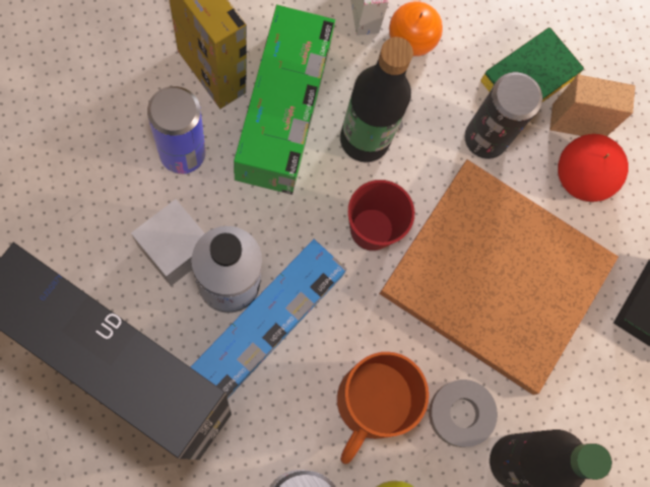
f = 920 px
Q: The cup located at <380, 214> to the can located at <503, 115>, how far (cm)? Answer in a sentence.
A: Taking depth into account, the cup located at <380, 214> and the can located at <503, 115> are 18.4 cm apart.
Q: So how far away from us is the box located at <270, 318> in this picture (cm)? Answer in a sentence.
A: The image puts the box located at <270, 318> at a depth of 96.8 cm.
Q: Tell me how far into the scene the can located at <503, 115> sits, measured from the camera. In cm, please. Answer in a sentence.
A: The scene depth at the can located at <503, 115> is 94.7 cm.
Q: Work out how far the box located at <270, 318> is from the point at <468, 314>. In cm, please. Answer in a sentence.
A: The vector from the box located at <270, 318> to the point at <468, 314> has a length of 21.8 cm.
